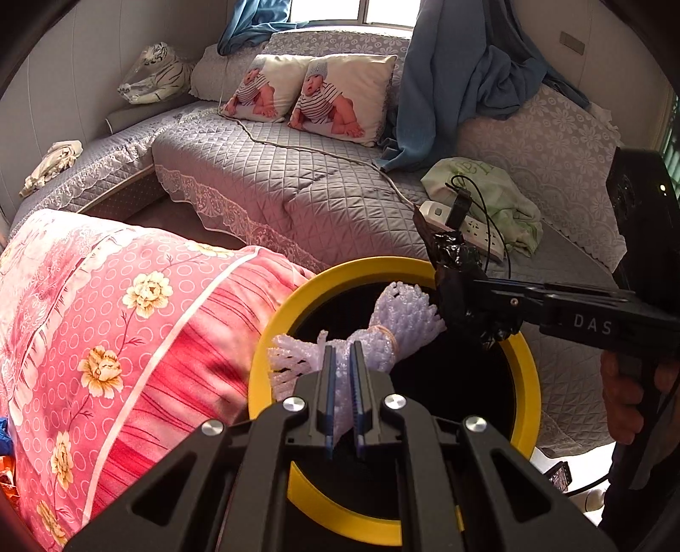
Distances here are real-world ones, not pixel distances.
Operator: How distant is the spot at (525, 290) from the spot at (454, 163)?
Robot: 57.5 centimetres
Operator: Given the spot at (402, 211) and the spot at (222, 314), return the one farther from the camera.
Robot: the spot at (402, 211)
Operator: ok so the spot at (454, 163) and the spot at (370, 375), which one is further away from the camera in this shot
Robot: the spot at (454, 163)
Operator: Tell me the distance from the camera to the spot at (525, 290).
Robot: 12.3 centimetres
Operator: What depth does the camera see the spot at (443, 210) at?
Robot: 50.2 centimetres
